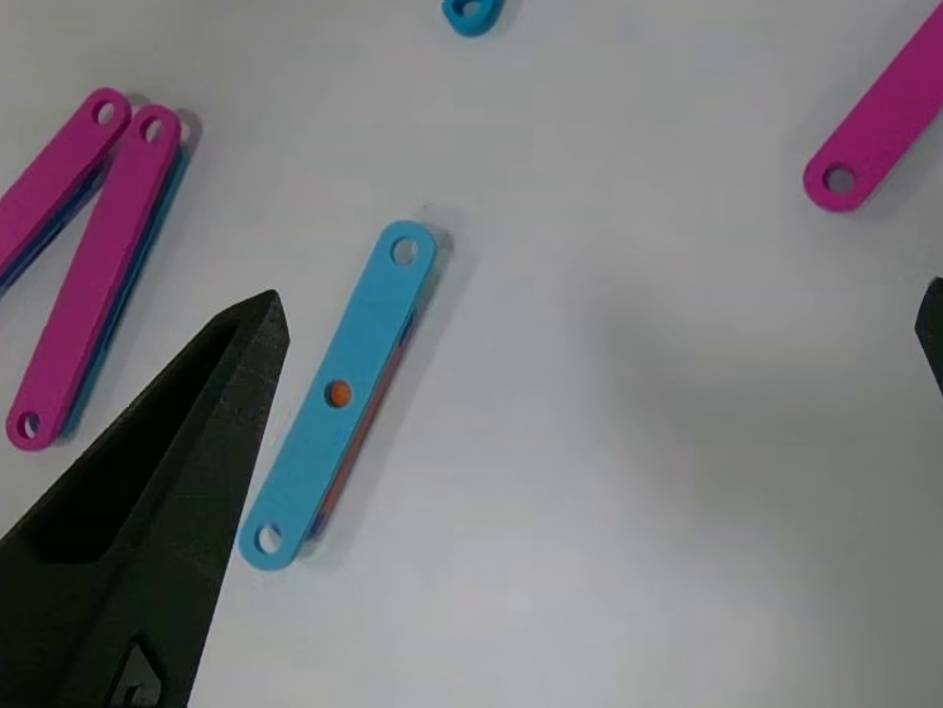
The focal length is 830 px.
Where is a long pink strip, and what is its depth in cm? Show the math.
Position in the image: (132, 192)
Opposite edges: (25, 449), (165, 109)
Apparent span = √((165 - 25)² + (449 - 109)²) = 368 px
Physical span ≈ 12.8 cm
Distance = focal length × physical span / apparent span = 830 × 12.8 / 368 = 28.9 cm
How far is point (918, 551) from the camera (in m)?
0.23
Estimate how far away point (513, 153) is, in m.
0.27
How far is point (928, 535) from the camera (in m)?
0.23
